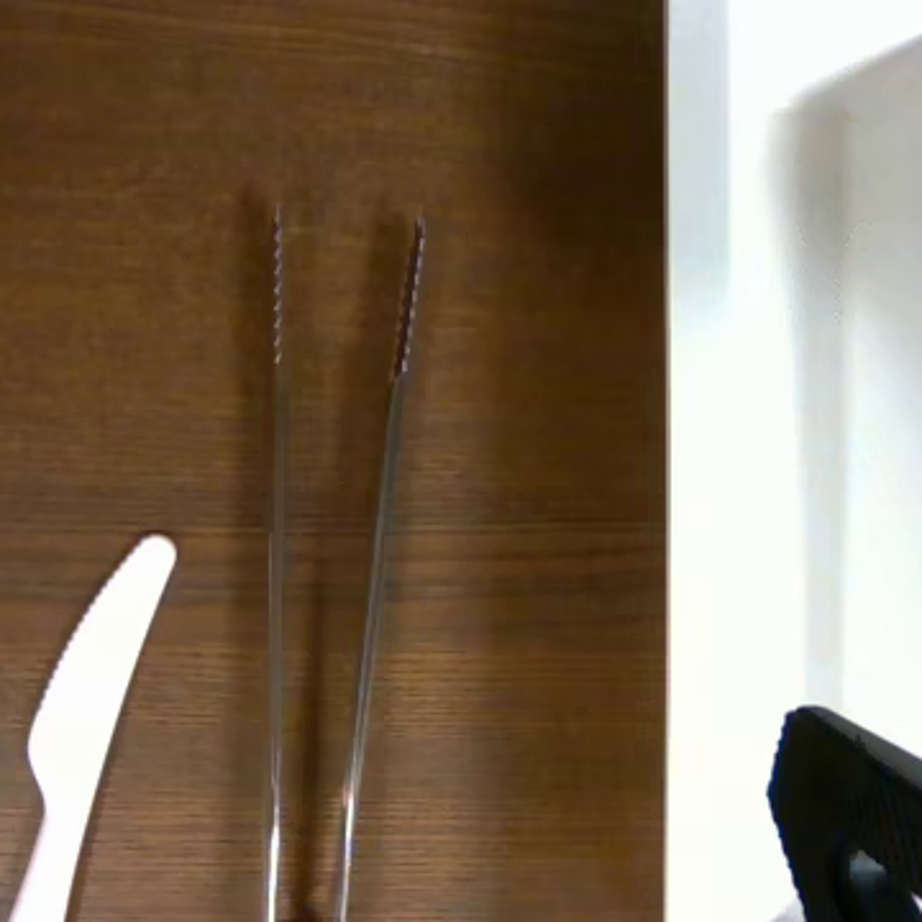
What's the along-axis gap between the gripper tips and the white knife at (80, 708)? 11.2 cm.
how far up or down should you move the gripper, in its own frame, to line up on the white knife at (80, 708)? Down: 9.6 cm.
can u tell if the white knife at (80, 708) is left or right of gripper Left.
